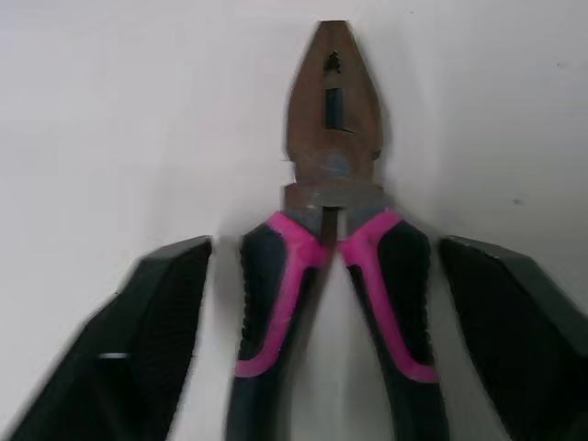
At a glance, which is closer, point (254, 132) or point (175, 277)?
point (175, 277)

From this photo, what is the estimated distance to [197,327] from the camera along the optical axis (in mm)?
87

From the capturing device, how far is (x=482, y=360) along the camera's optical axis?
3.05 inches

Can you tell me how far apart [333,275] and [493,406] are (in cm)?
4.7

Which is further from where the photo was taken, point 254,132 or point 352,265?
point 254,132

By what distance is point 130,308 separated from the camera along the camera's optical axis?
6.4 centimetres

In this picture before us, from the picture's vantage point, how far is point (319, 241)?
94 millimetres

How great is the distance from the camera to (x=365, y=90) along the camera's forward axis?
10.0cm

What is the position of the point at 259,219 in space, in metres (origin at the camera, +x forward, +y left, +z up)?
(0.105, 0.010, 0.000)

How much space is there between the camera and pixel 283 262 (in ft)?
0.29

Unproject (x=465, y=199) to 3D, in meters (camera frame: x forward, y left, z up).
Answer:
(0.101, -0.048, 0.005)

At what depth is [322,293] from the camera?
10.0 centimetres

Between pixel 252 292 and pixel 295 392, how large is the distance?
0.03m

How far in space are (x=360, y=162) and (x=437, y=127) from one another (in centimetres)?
2.8

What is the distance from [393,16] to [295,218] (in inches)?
2.89

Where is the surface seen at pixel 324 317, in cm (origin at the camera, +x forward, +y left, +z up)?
(9.9, -0.8, -2.7)

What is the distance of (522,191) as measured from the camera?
100 mm

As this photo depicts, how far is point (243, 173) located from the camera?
0.355ft

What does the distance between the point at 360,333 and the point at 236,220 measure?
0.154 ft
